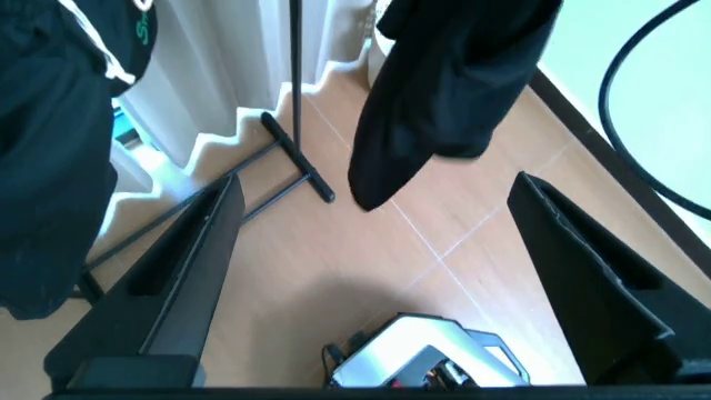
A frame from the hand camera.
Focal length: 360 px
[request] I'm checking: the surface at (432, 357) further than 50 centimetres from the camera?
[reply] Yes
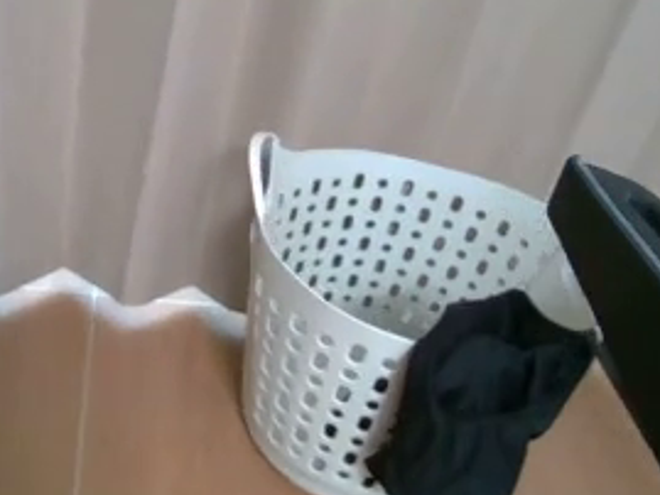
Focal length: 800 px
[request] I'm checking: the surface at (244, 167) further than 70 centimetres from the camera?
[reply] Yes
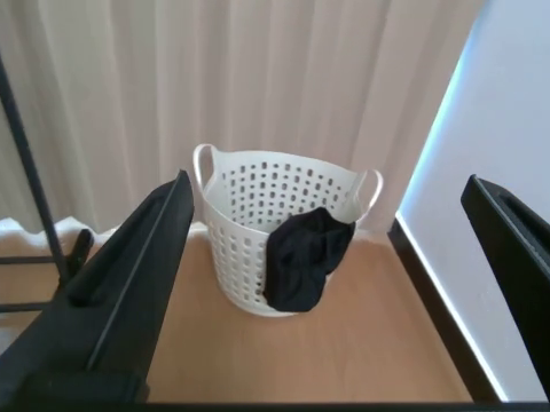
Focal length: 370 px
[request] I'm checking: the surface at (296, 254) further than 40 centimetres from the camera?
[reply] Yes
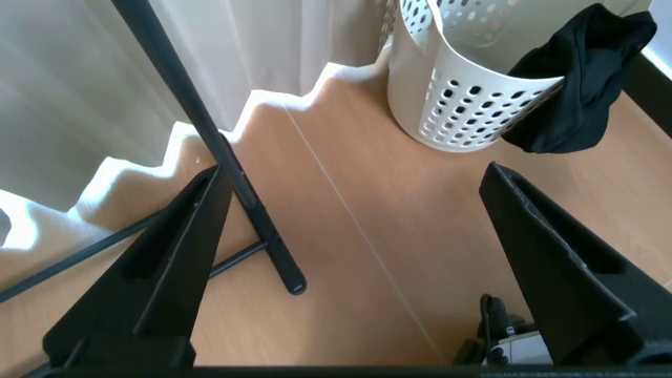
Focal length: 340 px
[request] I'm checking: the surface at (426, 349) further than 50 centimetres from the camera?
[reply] Yes
